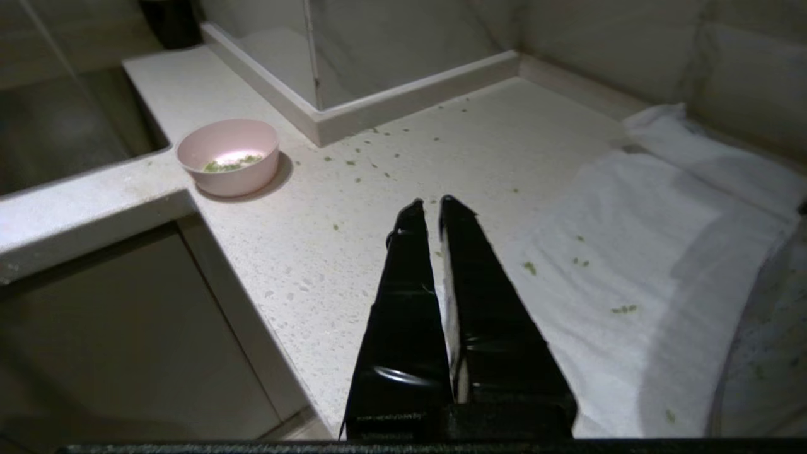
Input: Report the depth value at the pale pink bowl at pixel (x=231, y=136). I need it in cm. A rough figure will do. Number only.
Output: 55
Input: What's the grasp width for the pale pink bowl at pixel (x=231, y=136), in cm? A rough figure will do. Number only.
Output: 12
